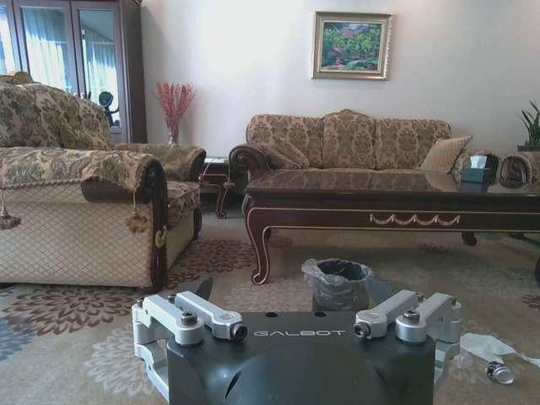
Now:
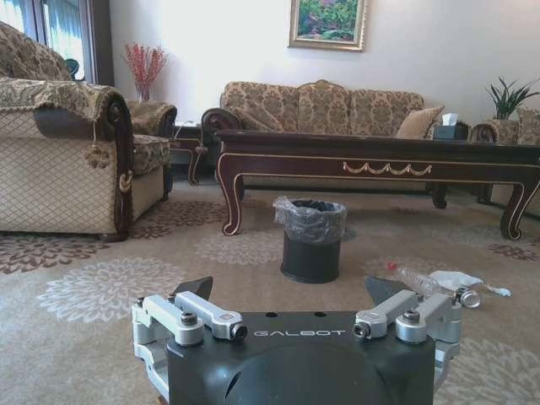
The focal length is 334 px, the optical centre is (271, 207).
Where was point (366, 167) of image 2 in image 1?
[393, 218]
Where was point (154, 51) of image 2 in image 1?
[183, 88]
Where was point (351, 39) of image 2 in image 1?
[375, 68]
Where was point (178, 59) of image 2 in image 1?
[206, 93]
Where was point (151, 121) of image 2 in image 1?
[182, 167]
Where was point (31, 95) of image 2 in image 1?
[79, 169]
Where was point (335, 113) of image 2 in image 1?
[360, 143]
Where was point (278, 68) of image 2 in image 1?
[303, 99]
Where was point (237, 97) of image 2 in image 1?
[263, 130]
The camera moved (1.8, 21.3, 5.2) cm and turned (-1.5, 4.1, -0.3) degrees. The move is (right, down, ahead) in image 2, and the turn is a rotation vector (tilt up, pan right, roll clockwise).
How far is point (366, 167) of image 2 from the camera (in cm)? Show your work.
Match in image 1: (393, 218)
Lens distortion: small
With the camera's turn undone = (393, 218) rotated by (1.5, -4.1, 0.3) degrees = (366, 210)
Shift in y = 210 − 167 = 43 px
Pixels from centre = 210 − 207 = 3 px
Depth = (focal length × move down − pixels from centre × move ahead) / shift = (334 × 21.3 − 3 × 5.2) / 43 = (7114.2 − 15.6) / 43 = 7098.6 / 43 = 165.1 cm
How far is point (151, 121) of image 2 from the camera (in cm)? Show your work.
Match in image 1: (182, 167)
Lens distortion: small
With the camera's turn undone = (182, 167) rotated by (1.5, -4.1, 0.3) degrees = (156, 157)
Shift in y = 157 − 121 = 36 px
Pixels from centre = 157 − 207 = -50 px
Depth = (focal length × move down − pixels from centre × move ahead) / shift = (334 × 21.3 − (-50) × 5.2) / 36 = (7114.2 − (-260)) / 36 = 7374.2 / 36 = 204.8 cm
